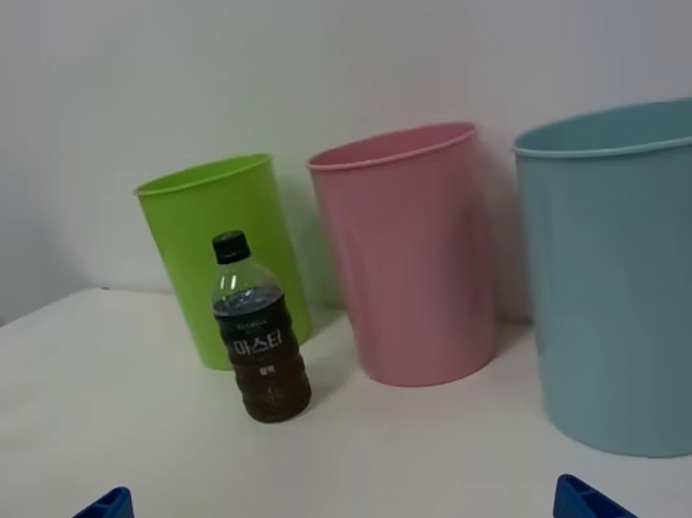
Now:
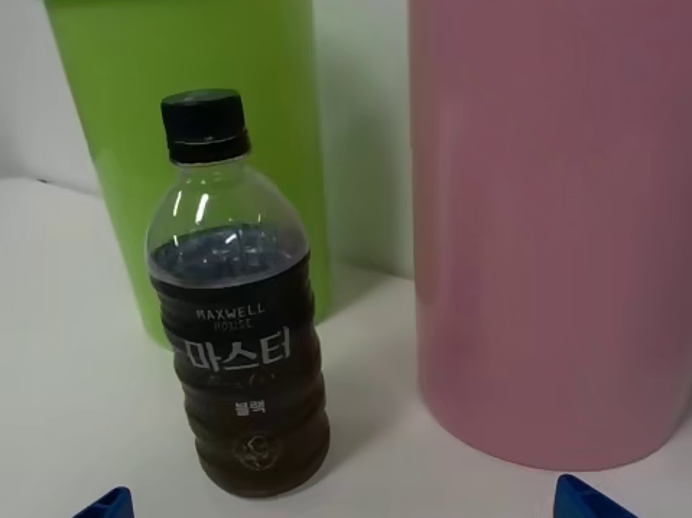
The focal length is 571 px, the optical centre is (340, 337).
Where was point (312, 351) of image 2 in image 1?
[293, 341]
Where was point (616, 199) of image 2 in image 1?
[405, 250]
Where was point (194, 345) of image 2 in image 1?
[238, 343]
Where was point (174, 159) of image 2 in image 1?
[219, 263]
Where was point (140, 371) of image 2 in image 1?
[205, 382]
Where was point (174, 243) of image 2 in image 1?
[223, 299]
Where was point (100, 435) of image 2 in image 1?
[190, 412]
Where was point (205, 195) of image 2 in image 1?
[234, 276]
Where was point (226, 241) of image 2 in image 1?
[246, 295]
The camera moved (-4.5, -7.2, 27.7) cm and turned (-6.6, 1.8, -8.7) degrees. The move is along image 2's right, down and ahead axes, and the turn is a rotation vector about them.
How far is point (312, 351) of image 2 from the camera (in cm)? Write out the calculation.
In image 1: (293, 341)
Lens distortion: small
Without the rotation = (293, 341) rotated by (6.6, -1.8, 8.7) degrees = (280, 267)
Shift in y = 267 - 351 = -84 px
Pixels from centre = 267 - 337 = -70 px
Depth = (focal length · move down - pixels from centre · move ahead) / shift = (571 · (-7.2) - (-70) · 27.7) / (-84) = (-4111.2 - (-1939)) / (-84) = -2172.2 / (-84) = 25.9 cm
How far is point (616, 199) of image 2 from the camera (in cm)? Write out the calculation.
In image 1: (405, 250)
Lens distortion: small
Without the rotation = (405, 250) rotated by (6.6, -1.8, 8.7) degrees = (406, 192)
Shift in x = 406 - 616 = -210 px
Pixels from centre = 406 - 340 = 66 px
Depth = (focal length · move right - pixels from centre · move ahead) / shift = (571 · (-4.5) - 66 · 27.7) / (-210) = (-2569.5 - 1828.2) / (-210) = -4397.7 / (-210) = 20.9 cm
